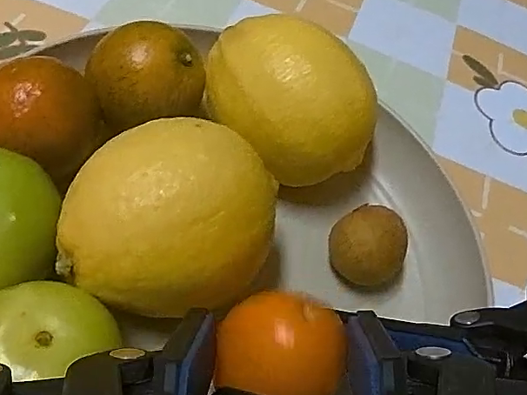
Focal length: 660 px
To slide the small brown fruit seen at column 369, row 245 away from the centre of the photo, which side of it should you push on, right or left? Left
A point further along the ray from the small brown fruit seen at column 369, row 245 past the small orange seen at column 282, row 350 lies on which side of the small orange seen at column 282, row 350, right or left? Left
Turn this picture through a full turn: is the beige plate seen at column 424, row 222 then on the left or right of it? Right
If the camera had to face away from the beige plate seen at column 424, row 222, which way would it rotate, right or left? Left
